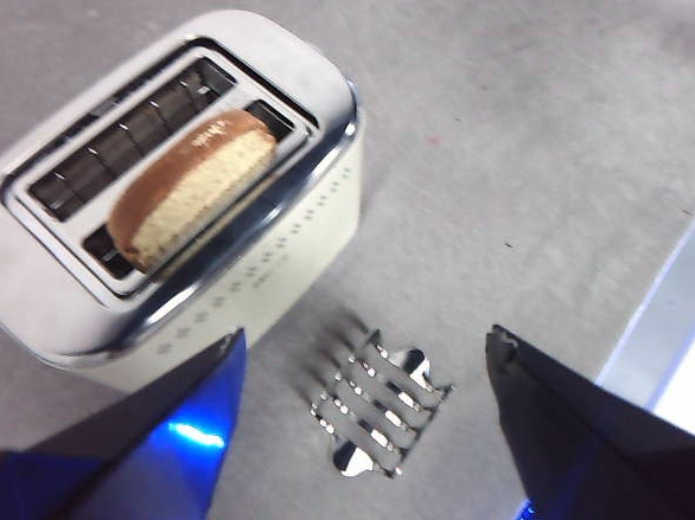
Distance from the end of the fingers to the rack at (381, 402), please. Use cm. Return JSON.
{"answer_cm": 33.9}
